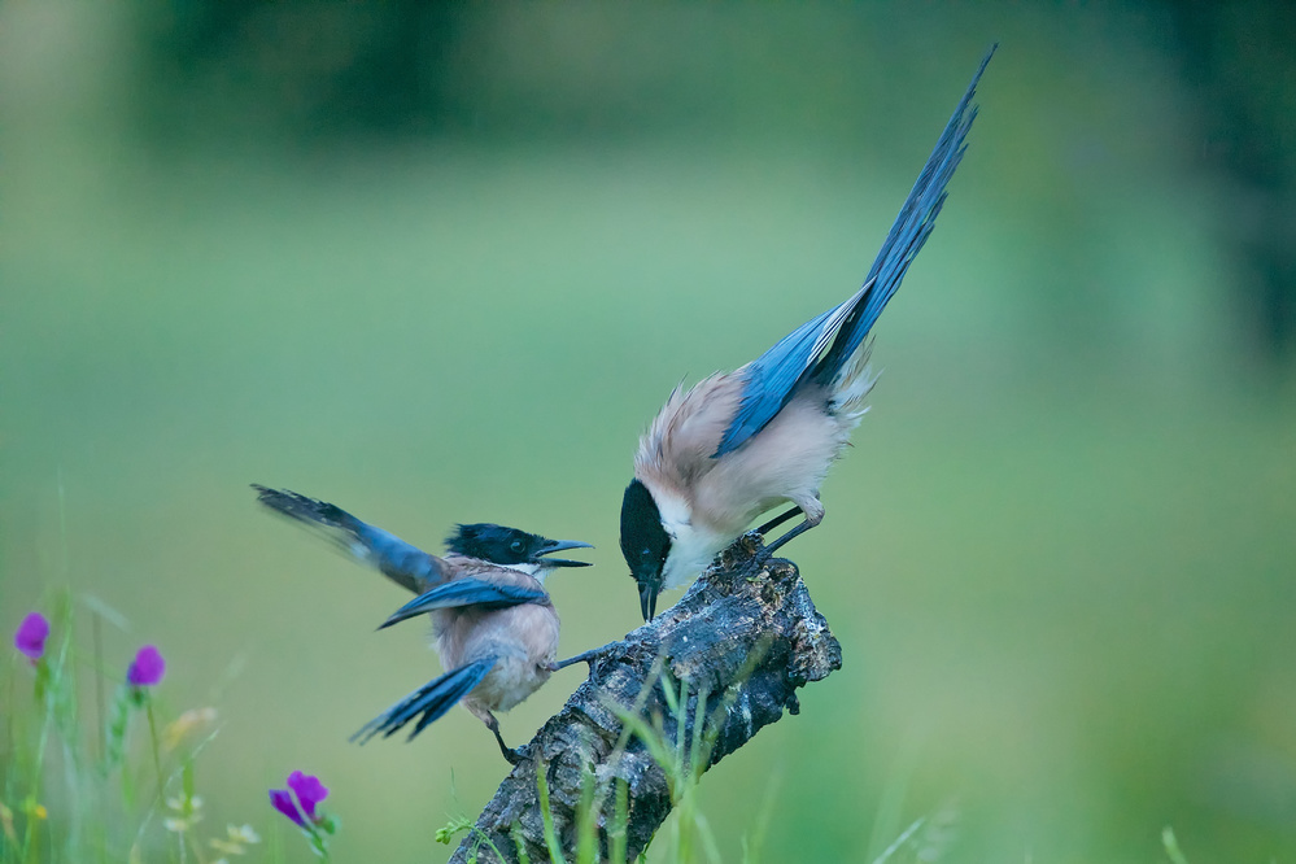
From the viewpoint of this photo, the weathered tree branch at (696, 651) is 25.1 inches away.
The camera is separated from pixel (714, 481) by 32.6 inches.
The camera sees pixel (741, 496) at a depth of 32.6 inches.
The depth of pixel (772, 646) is 25.9 inches.
